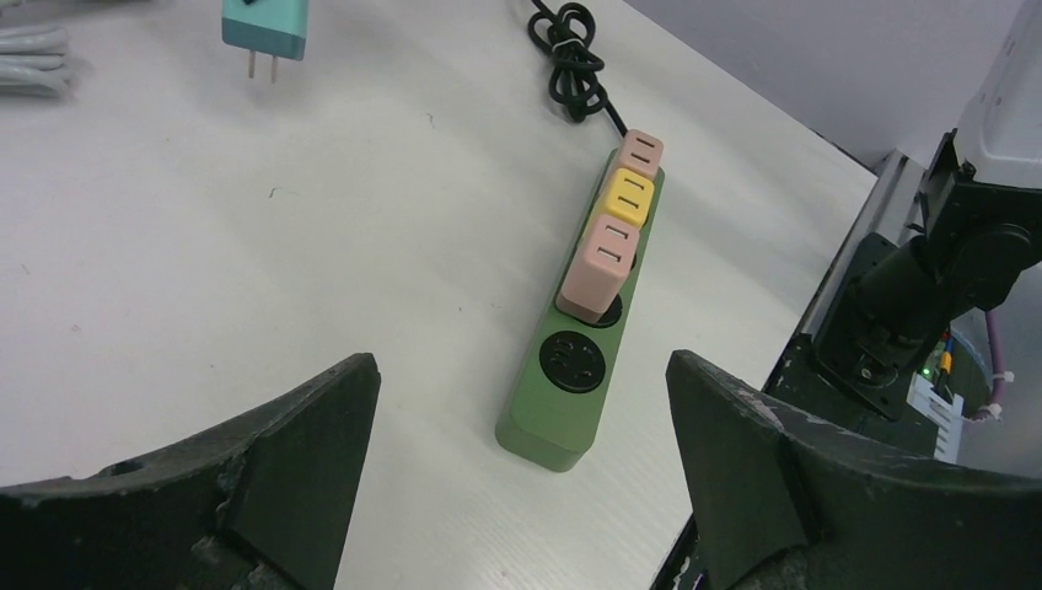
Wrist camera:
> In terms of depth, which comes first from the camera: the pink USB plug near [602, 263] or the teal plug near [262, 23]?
The pink USB plug.
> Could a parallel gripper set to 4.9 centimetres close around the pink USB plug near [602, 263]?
Yes.
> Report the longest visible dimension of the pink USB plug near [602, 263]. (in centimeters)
5.7 centimetres.
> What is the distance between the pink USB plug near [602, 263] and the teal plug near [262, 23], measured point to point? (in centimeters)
24.9 centimetres.
